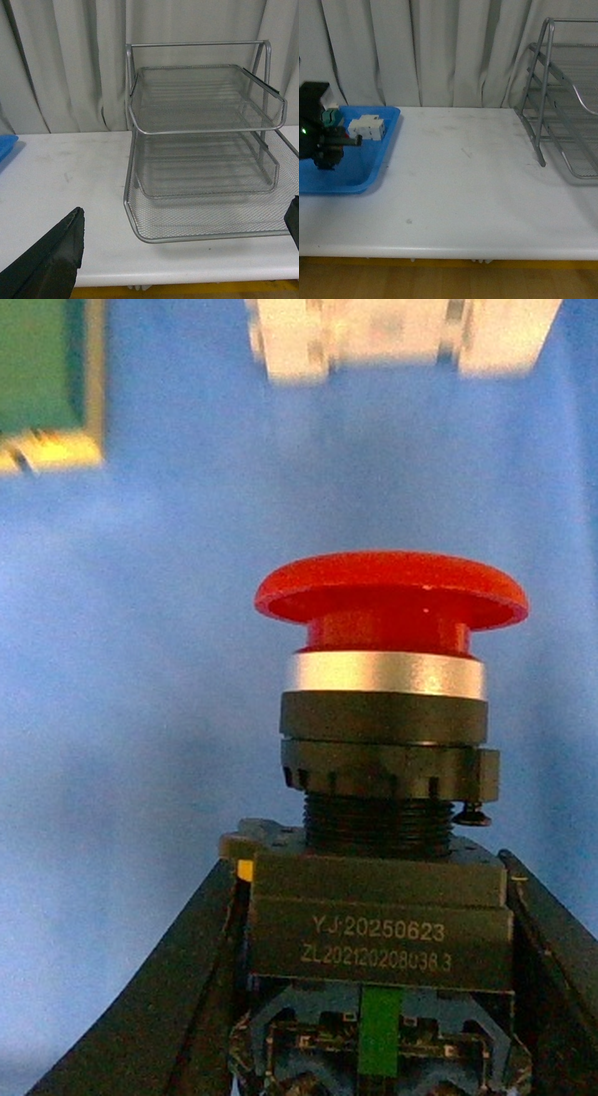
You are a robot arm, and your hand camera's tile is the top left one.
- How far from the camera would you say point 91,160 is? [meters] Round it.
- 0.65 meters.
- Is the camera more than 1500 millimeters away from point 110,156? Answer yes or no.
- No.
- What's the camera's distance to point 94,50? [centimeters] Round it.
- 62 centimeters.
